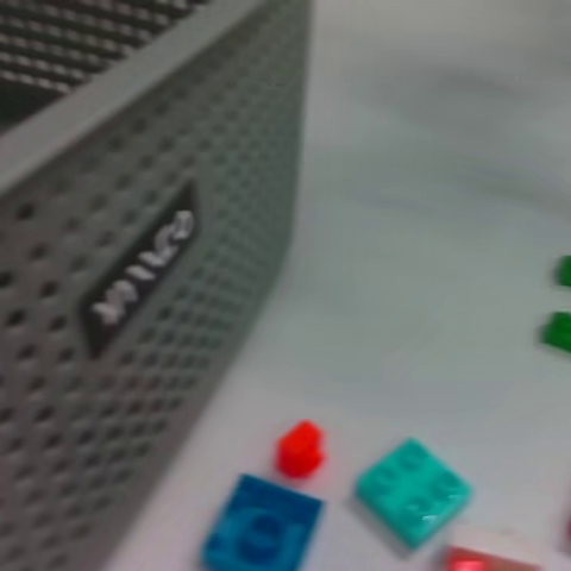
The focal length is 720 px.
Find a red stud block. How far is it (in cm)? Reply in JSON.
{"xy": [300, 457], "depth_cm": 26.4}
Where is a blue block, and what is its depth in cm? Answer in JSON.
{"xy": [263, 529], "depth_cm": 24.7}
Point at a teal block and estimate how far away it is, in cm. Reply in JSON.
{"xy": [411, 488], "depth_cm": 26.5}
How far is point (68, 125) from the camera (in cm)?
13.8
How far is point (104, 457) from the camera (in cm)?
20.3
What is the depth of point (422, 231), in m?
0.41
